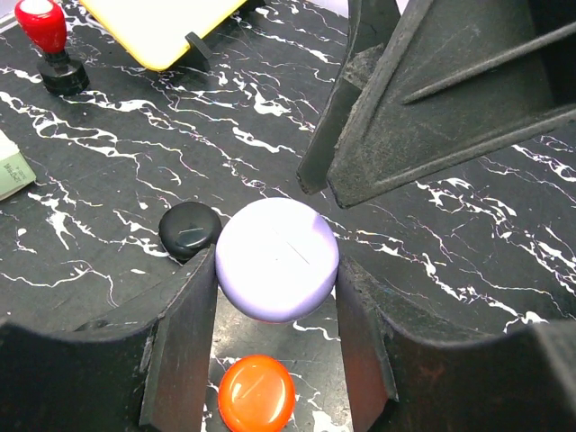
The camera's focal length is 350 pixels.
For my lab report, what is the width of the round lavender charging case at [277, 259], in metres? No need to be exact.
0.05 metres, roughly.

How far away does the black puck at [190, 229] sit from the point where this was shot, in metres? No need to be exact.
The depth is 0.27 metres.

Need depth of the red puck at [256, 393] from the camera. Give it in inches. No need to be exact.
9 inches or so.

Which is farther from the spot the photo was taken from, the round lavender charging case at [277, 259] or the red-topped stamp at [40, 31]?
The red-topped stamp.

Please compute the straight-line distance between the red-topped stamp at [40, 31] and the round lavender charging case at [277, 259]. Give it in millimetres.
I get 313 millimetres.

